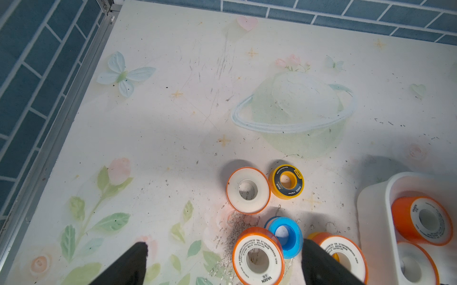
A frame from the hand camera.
Operator: left/right distance from the fingertips to the blue spool at [292, 244]
[1] right: 10.7 centimeters
[2] left: 10.7 centimeters
Robot: 1
Operator: Tell me whether the hand should shift up or down, as the wrist camera sees it, to point at the white-faced orange spool at [338, 245].
[1] up
[2] down
Robot: 2
Operator: Sideways adjustment for the orange-and-white spool at [257, 258]?
[1] right: 5.4 centimeters
[2] left: 5.4 centimeters
Robot: 1
Operator: Is the tool tip left of the white-faced orange spool at [338, 245]?
[1] No
[2] Yes
Robot: 2
Operator: How far in front of the tool tip does the blue spool at [292, 244] sit along the gripper's axis, ignoring sideways offset?
[1] 9.8 centimeters
[2] 17.6 centimeters
Robot: 1
Operator: How far past the fingertips, in the pointing direction, is the orange-and-white spool at [257, 258]?
[1] 4.8 centimeters
[2] 9.2 centimeters
Robot: 2
